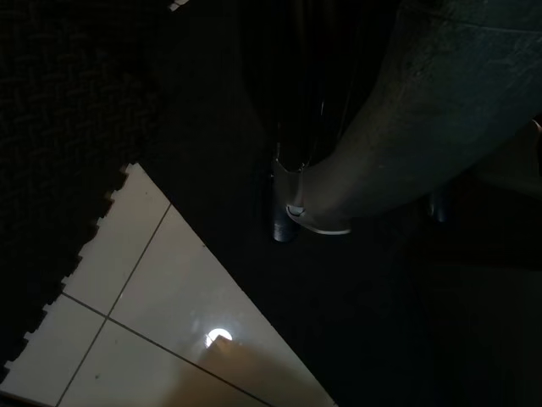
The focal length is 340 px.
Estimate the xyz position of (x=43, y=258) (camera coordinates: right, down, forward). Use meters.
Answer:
(-0.373, 0.077, 0.541)

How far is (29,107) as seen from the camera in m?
0.437

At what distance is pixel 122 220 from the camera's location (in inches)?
23.71

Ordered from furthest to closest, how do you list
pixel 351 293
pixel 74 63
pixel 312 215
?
pixel 351 293, pixel 74 63, pixel 312 215

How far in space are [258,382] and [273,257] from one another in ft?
0.735

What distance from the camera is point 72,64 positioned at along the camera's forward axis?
46.0 cm

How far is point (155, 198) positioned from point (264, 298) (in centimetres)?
26.9

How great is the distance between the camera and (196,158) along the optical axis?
2.007ft

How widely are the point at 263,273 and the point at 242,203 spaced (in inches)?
5.20

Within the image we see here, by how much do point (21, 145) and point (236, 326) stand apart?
0.432m

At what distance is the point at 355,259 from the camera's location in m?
0.615

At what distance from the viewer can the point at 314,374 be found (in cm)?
59.9

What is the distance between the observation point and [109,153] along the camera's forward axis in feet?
1.835

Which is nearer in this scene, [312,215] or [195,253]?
[312,215]

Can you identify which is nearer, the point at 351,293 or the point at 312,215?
the point at 312,215

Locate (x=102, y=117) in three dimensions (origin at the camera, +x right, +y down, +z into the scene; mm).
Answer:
(-267, -149, 525)

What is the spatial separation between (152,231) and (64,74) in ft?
0.920

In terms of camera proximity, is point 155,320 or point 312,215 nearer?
point 312,215

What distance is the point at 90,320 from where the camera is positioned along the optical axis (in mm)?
588

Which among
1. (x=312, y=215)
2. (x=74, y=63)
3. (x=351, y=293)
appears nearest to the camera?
(x=312, y=215)

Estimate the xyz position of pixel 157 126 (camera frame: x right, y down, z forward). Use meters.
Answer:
(-0.210, -0.155, 0.611)

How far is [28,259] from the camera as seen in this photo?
0.522 m

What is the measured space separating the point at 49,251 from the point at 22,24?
0.332 m
